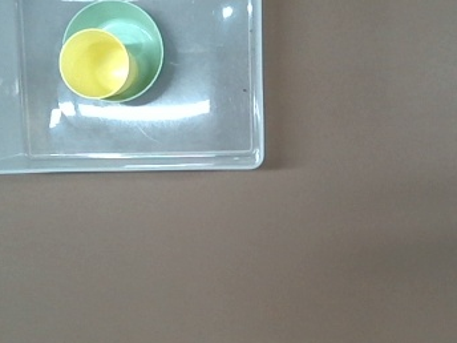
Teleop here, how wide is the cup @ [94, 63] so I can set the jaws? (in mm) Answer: 76 mm
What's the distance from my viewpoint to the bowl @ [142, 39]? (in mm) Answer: 646 mm
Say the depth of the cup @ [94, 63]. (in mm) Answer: 573 mm
